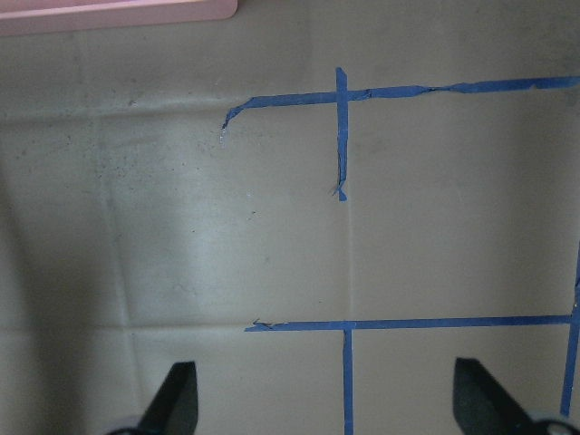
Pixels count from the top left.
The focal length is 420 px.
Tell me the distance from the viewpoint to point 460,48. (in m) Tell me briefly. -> I'd say 0.386 m.
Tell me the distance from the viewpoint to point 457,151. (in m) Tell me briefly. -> I'd say 0.408 m.
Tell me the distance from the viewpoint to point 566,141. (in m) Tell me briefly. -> I'd say 0.400 m.
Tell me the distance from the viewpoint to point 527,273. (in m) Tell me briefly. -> I'd say 0.432 m.
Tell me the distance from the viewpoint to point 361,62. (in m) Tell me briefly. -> I'd say 0.395 m.
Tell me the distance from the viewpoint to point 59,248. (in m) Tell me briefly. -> I'd say 0.459 m.
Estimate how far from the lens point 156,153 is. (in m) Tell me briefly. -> I'd estimate 0.427 m.
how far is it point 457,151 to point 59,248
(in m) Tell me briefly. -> It's about 0.428 m.
